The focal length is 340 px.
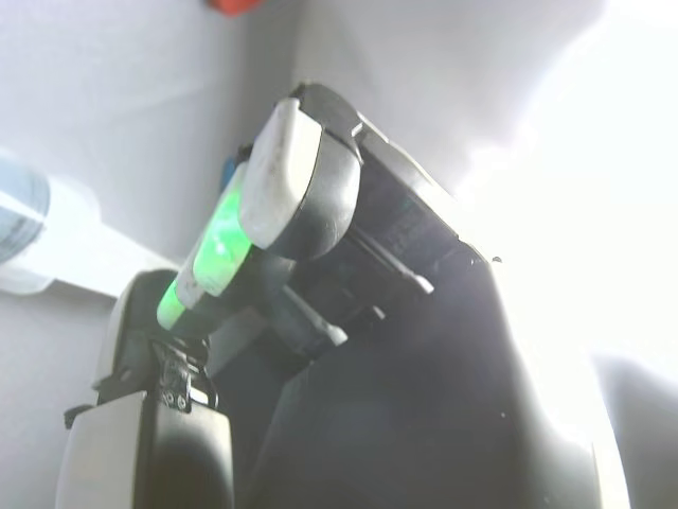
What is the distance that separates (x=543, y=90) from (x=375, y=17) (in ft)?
0.51

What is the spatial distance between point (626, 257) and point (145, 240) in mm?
454

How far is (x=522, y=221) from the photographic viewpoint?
342 millimetres

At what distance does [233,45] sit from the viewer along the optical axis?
283 mm

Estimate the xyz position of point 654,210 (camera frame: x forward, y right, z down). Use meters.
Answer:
(0.295, 0.257, -0.047)

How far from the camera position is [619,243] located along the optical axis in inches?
12.68

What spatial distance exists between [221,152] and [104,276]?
0.15 metres

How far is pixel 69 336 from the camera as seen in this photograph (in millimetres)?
319

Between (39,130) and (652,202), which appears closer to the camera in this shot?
(39,130)

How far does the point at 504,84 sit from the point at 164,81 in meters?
0.27

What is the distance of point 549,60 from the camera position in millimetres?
265

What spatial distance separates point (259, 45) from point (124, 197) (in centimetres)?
17.5

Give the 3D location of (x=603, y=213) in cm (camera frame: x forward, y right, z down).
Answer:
(31.3, 22.4, -4.6)

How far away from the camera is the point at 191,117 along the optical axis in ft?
0.94

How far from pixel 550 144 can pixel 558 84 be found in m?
0.05

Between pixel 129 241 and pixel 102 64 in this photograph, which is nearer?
pixel 102 64

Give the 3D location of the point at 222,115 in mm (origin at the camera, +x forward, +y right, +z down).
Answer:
(310, -123, -134)

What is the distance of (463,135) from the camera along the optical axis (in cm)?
31.6

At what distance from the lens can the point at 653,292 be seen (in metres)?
0.34

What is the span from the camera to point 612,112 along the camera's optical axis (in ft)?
0.88
